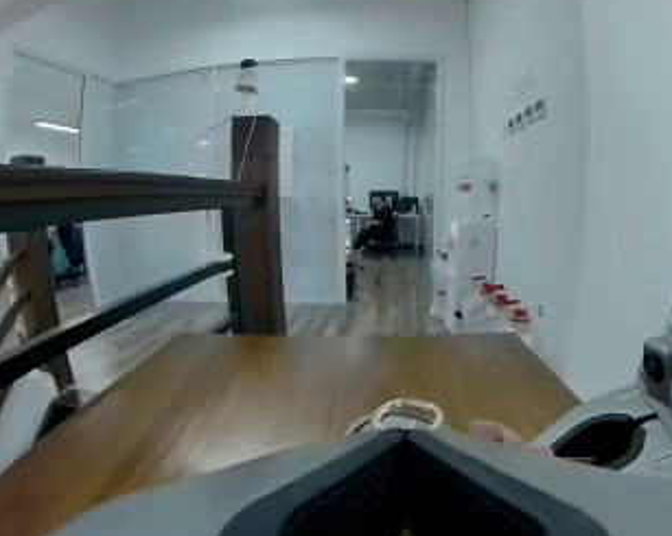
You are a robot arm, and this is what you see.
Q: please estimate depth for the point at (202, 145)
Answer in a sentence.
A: The point at (202, 145) lies at roughly 3.431 m from the camera.
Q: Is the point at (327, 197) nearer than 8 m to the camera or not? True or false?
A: True.
